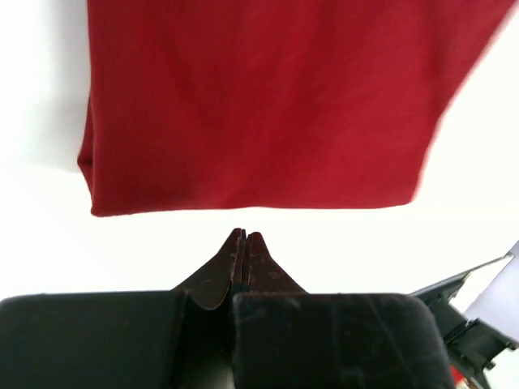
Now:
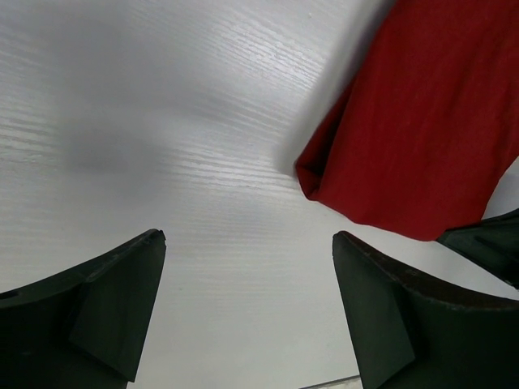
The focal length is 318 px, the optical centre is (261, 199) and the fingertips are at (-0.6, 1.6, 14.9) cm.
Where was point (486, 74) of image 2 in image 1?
out of view
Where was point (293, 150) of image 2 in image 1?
[72, 137]
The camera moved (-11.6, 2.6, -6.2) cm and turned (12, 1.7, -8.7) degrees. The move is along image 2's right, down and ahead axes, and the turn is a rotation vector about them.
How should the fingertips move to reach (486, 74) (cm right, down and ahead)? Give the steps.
Same point in image 1: out of view, so can't triangulate
Estimated depth ≈ 23.5 cm
Right of the camera ≈ 16.9 cm
Down from the camera ≈ -9.4 cm
From the fingertips = (right, down, depth) − fingertips = (16.9, -9.4, 23.5) − (-0.6, 1.6, 14.9) = (17.5, -11.0, 8.6) cm
If I closed now, would that point be between the fingertips? no
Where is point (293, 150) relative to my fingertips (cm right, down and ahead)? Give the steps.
Same point in image 1: (72, 137)
Lens distortion: small
With the camera's turn undone = (72, 137) rotated by (-12, -1.7, 8.7) degrees = (71, 175)
Disparity in x = 71 − 293 = -222 px
Pixels from centre = 71 − 261 = -190 px
Depth = (focal length × move right − pixels from centre × move ahead) ÷ disparity = (318 × (-11.6) − (-190) × (-6.2)) ÷ (-222) = (-3688.8 − 1178) ÷ (-222) = -4866.8 ÷ (-222) = 21.9 cm
Right of the camera = (x − centre x) × depth ÷ focal length = (293 − 261) × 21.9 ÷ 318 = 2.2 cm
Down from the camera = (y − centre y) × depth ÷ focal length = (150 − 199) × 21.9 ÷ 318 = -3.4 cm
From the fingertips = (right, down, depth) − fingertips = (2.2, -3.4, 21.9) − (-0.6, 1.6, 14.9) = (2.8, -5.0, 7.0) cm
If I closed now, would that point be between the fingertips? no
